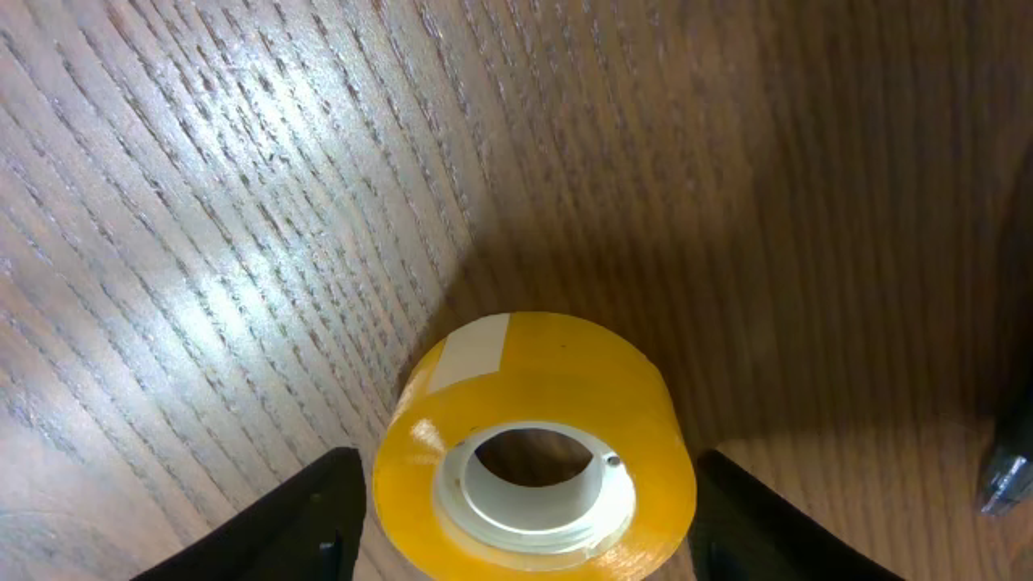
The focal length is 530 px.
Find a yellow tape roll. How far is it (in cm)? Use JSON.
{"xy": [533, 370], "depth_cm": 7.8}
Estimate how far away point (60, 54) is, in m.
0.08
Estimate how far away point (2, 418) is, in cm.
10.7
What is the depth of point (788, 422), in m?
0.10
